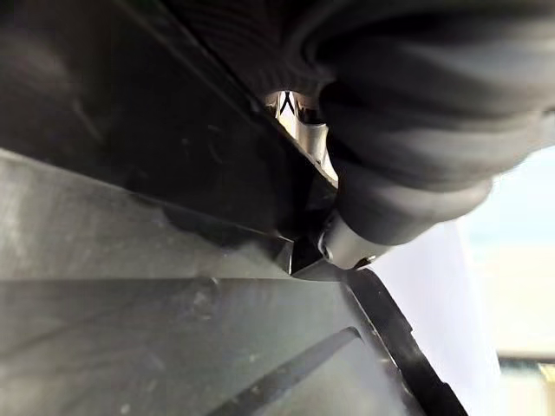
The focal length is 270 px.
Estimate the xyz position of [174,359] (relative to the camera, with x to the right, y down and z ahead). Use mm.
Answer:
(-32, 40, 80)

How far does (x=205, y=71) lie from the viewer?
0.079 meters

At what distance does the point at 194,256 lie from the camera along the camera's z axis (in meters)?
0.092

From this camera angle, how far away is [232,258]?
0.106m

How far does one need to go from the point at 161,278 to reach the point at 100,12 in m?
0.070

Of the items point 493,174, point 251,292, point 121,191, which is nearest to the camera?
point 493,174

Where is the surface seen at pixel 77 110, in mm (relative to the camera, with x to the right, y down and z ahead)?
(-54, -30, 72)

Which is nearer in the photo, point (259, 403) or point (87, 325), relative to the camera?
point (87, 325)

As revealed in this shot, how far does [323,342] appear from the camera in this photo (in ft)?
0.447

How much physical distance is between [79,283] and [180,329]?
0.098ft

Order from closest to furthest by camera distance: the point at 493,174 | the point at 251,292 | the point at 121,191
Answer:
the point at 493,174, the point at 121,191, the point at 251,292

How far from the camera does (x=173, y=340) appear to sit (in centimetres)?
8.1

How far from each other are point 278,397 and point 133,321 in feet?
0.195

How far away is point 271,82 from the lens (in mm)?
80

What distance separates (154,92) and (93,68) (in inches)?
0.58

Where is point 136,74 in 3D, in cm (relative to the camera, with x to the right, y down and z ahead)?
(-3.8, -3.9, 7.1)

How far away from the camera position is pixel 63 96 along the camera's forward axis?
69 mm

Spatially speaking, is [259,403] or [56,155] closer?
[56,155]

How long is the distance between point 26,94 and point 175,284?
6.0cm

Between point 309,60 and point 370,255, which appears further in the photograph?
point 370,255

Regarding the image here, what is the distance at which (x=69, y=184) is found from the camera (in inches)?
2.90

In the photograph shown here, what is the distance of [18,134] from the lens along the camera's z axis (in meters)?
0.065

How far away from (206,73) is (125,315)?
0.234ft
